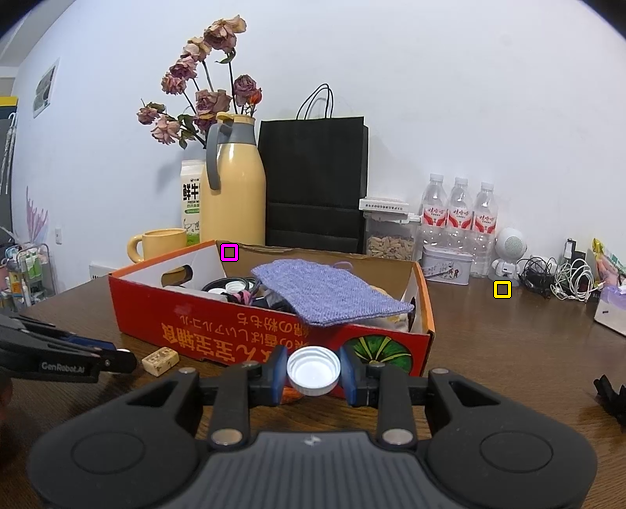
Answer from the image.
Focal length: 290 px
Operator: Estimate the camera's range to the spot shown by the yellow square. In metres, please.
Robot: approximately 0.539 metres
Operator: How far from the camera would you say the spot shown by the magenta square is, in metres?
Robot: approximately 0.472 metres
